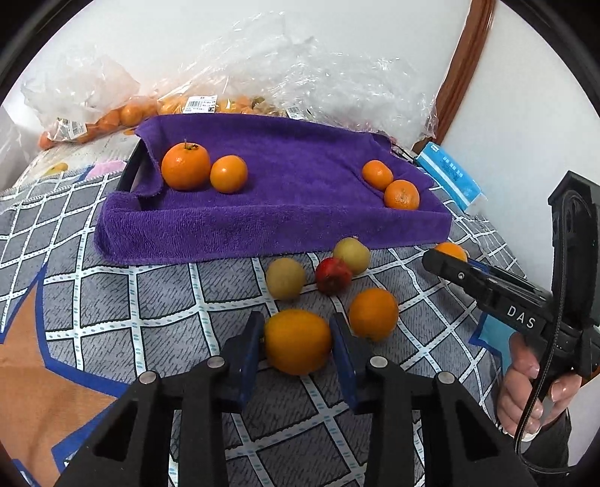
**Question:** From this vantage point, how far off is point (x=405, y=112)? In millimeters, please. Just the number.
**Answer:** 423

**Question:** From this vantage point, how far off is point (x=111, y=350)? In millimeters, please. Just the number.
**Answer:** 85

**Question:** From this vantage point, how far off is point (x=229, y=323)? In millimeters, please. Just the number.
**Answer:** 118

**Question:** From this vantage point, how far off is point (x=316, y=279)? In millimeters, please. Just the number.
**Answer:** 149

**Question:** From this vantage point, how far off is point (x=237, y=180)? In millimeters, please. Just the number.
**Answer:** 175

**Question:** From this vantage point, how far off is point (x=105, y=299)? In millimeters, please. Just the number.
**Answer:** 99

